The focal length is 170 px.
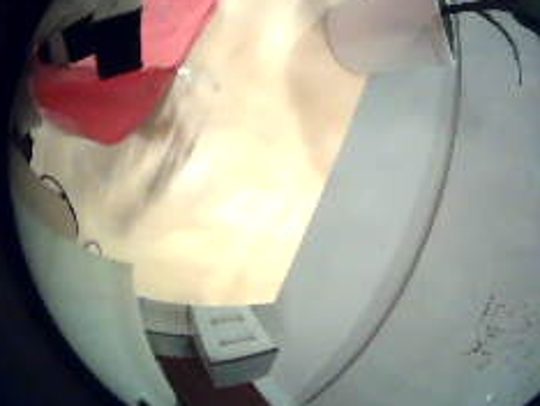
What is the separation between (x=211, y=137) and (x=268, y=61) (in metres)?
0.142

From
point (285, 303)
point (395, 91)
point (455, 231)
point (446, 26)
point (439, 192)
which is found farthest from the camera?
point (285, 303)

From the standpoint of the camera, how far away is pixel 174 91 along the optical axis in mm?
181

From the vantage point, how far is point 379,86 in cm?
65.4

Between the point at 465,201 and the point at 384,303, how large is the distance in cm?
50.0

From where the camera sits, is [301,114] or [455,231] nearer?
[301,114]

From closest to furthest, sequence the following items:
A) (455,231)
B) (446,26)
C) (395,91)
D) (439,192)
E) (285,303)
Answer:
(446,26)
(455,231)
(439,192)
(395,91)
(285,303)

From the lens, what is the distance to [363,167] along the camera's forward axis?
0.706 m

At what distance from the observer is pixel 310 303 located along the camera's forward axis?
0.863 metres

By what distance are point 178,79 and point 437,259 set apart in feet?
2.689

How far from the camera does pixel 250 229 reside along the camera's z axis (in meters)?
0.308

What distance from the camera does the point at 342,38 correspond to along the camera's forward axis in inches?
7.34

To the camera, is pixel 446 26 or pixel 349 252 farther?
pixel 349 252

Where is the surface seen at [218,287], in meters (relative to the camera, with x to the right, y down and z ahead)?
(-0.101, 0.157, 0.322)

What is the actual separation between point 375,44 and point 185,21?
10.51 inches

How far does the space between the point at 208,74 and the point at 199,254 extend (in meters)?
0.261

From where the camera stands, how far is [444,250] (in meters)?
0.410

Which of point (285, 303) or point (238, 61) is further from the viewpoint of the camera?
point (285, 303)

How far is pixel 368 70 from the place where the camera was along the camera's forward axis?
8.97 inches

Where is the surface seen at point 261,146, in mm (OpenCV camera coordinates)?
(-15, -85, 260)

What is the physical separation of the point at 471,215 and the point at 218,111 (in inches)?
30.15

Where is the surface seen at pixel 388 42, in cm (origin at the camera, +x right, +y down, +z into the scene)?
(16.2, -23.0, 13.8)

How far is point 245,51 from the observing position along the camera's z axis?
18.9 cm
